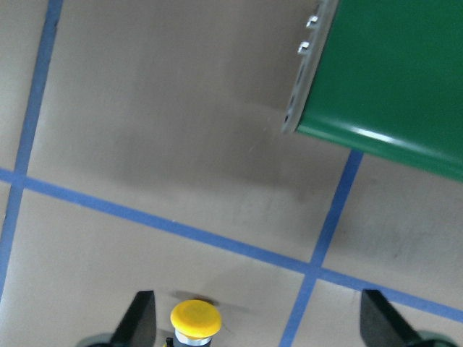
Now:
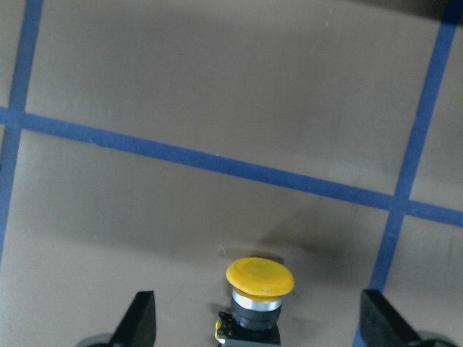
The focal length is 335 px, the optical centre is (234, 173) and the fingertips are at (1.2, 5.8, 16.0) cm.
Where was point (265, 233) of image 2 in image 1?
[206, 282]
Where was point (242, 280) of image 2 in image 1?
[180, 322]
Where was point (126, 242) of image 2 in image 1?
[99, 281]
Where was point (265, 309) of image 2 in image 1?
[197, 344]
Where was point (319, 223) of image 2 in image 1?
[249, 278]
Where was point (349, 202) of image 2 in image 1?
[273, 265]
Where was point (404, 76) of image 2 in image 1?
[322, 179]
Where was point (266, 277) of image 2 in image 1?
[199, 321]
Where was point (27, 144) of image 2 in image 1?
[26, 201]
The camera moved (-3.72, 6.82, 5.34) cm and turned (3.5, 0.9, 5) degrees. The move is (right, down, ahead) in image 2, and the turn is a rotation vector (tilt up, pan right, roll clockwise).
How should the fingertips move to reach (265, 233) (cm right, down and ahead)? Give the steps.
Same point in image 1: (206, 282)
Lens distortion: small
Corrected for the turn = (206, 282) rotated by (-3.5, -0.9, -5) degrees = (211, 308)
Parallax in y = 308 - 233 = 75 px
Pixels from centre = 308 - 173 = 135 px
Depth = (focal length * move down - pixels from centre * move ahead) / parallax = (335 * 6.82 - 135 * 5.34) / 75 = (2284.7 - 720.9) / 75 = 1563.8 / 75 = 20.9 cm
Right of the camera = (x - centre x) * depth / focal length = (265 - 234) * 20.9 / 335 = 1.9 cm
Down from the camera = (y - centre y) * depth / focal length = (233 - 173) * 20.9 / 335 = 3.7 cm
From the fingertips = (right, down, depth) - fingertips = (1.9, 3.7, 20.9) - (1.2, 5.8, 16.0) = (0.7, -2.1, 4.9) cm
Between the fingers? no
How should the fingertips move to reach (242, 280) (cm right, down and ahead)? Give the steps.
Same point in image 1: (180, 322)
Lens distortion: small
Corrected for the turn = (180, 322) rotated by (-3.5, -0.9, -5) degrees = (187, 352)
Parallax in y = 352 - 280 = 72 px
Pixels from centre = 352 - 173 = 179 px
Depth = (focal length * move down - pixels from centre * move ahead) / parallax = (335 * 6.82 - 179 * 5.34) / 72 = (2284.7 - 955.86) / 72 = 1328.84 / 72 = 18.5 cm
Right of the camera = (x - centre x) * depth / focal length = (242 - 234) * 18.5 / 335 = 0.4 cm
Down from the camera = (y - centre y) * depth / focal length = (280 - 173) * 18.5 / 335 = 5.9 cm
From the fingertips = (right, down, depth) - fingertips = (0.4, 5.9, 18.5) - (1.2, 5.8, 16.0) = (-0.8, 0.1, 2.5) cm
Between the fingers? no
